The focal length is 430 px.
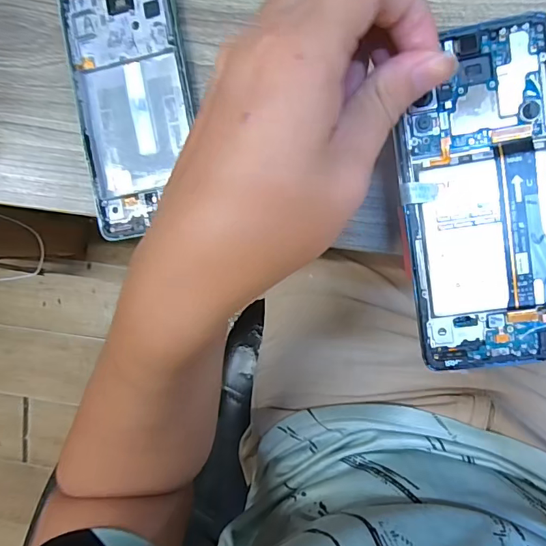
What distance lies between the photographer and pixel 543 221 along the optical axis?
0.190m

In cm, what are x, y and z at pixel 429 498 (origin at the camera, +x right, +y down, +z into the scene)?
(11.8, 16.8, 30.2)

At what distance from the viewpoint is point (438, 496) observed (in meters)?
0.303

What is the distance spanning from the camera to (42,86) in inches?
12.10

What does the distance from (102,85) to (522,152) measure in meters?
0.246

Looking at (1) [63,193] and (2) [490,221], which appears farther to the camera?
(1) [63,193]

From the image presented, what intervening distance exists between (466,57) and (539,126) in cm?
4.6

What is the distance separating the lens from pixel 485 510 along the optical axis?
0.287 meters

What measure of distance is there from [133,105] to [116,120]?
1.5cm

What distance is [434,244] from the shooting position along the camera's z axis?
204mm

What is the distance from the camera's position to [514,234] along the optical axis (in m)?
0.193

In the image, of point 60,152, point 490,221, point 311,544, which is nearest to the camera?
point 490,221

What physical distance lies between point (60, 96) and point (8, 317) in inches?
43.75

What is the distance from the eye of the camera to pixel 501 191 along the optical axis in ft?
0.635

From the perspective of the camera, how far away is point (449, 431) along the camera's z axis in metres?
0.351

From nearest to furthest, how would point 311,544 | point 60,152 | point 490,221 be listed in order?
point 490,221 < point 311,544 < point 60,152

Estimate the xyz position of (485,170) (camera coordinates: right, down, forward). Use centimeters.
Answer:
(10.1, -4.8, 19.6)

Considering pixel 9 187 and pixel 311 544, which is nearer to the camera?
pixel 311 544

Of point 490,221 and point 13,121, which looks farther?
point 13,121

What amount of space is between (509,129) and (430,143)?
0.118 ft

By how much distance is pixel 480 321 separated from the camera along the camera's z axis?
8.00 inches

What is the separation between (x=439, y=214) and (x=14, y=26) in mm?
293

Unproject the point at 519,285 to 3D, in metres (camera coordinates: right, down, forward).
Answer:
(0.118, 0.006, 0.192)
